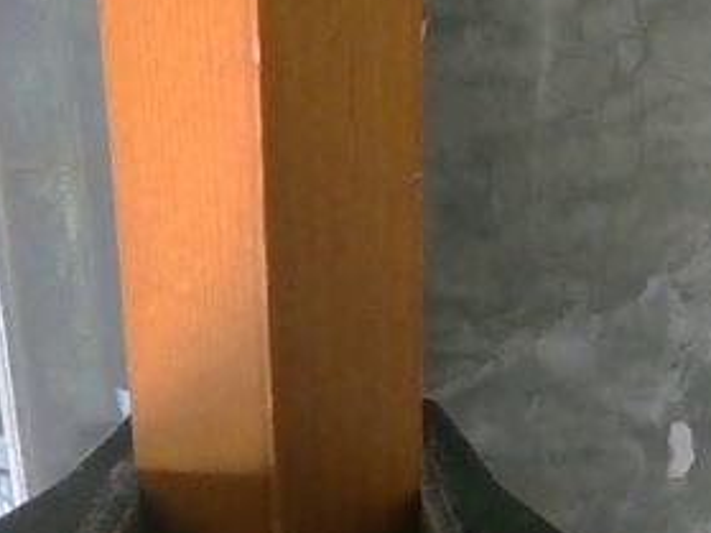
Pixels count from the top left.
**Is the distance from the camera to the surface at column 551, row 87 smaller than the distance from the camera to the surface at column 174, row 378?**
No.

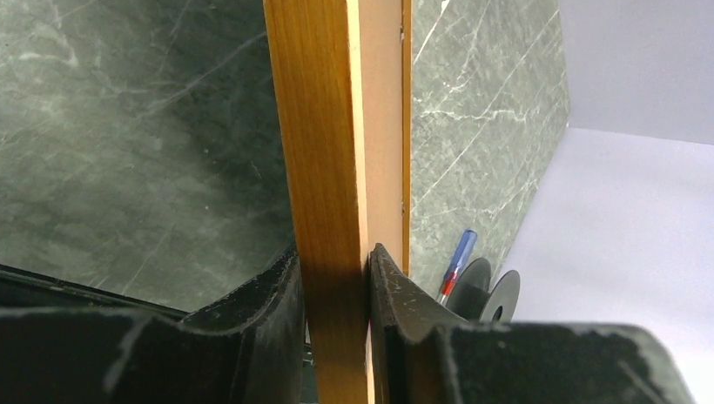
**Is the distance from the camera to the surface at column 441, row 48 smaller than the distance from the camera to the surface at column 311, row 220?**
No.

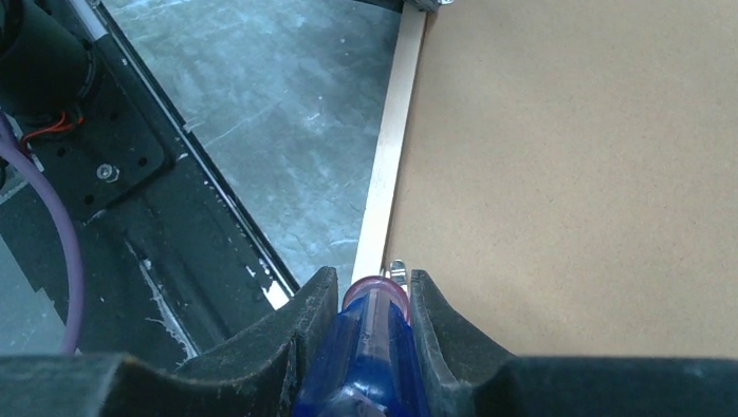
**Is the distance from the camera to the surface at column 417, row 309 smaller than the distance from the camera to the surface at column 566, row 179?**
Yes.

